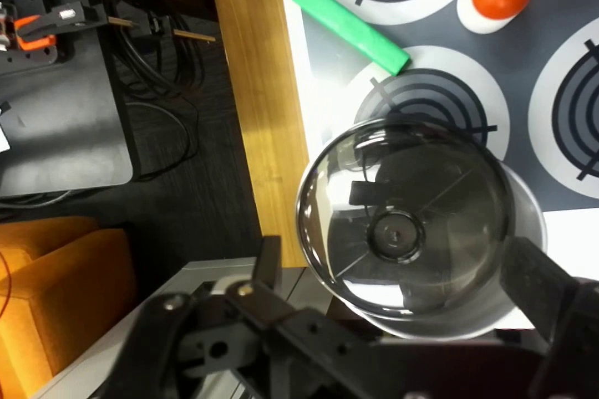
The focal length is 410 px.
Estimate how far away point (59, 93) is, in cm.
44.4
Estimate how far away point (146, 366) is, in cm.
8.5
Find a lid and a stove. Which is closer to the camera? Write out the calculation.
Lid: pixel (405, 204), depth ≈ 20.7 cm
Stove: pixel (553, 86), depth ≈ 24.9 cm
Comparison: 20.7 < 24.9
Closer to the camera: lid
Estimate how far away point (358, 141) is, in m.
0.218
